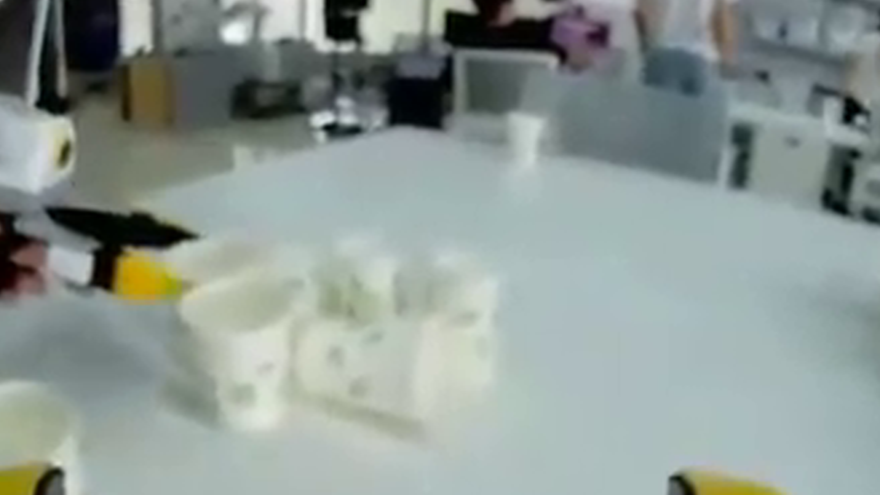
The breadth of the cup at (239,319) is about 6.6 centimeters.
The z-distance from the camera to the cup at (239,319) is 34.7 centimeters.
